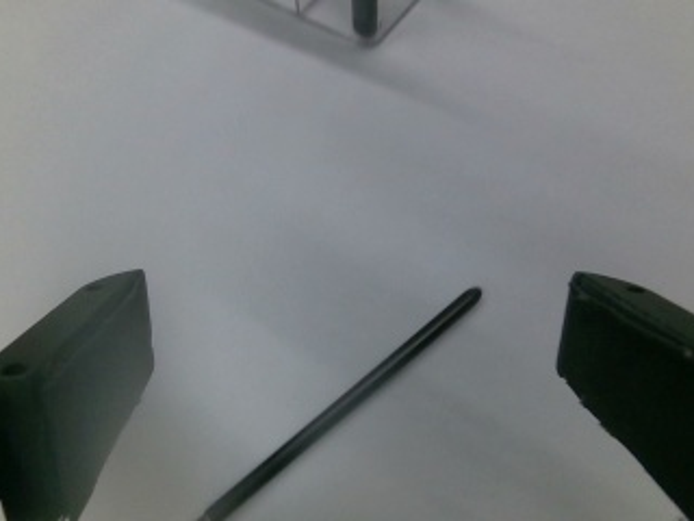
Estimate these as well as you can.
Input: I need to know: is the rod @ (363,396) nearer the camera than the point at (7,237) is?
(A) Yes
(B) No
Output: (A)
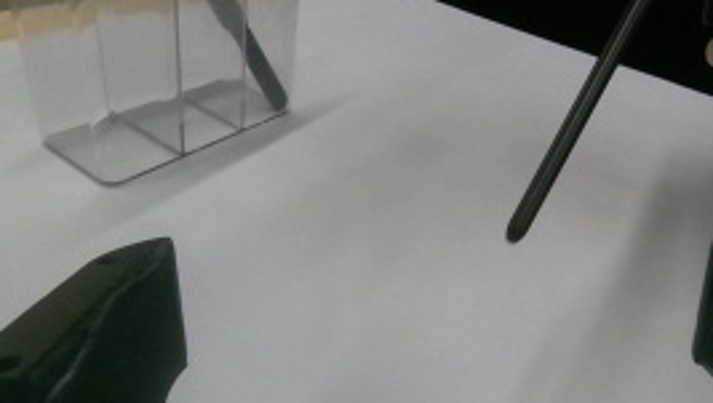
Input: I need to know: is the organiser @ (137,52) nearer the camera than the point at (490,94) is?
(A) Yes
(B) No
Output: (A)
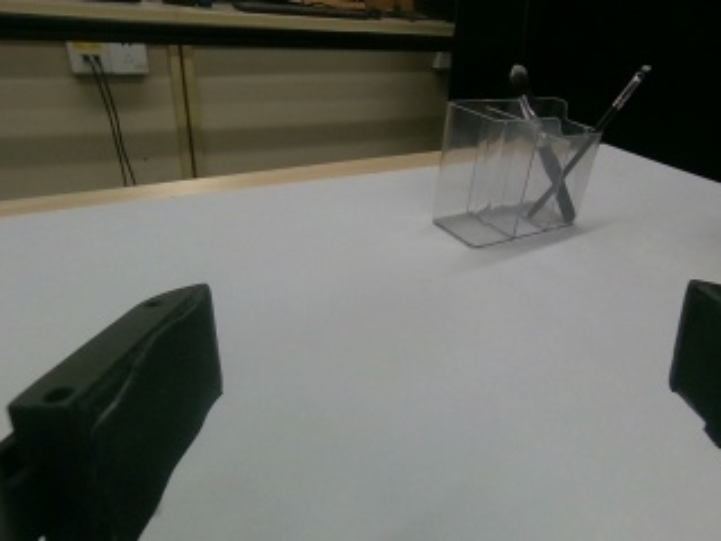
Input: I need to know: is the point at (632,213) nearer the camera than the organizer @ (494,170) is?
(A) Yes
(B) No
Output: (B)
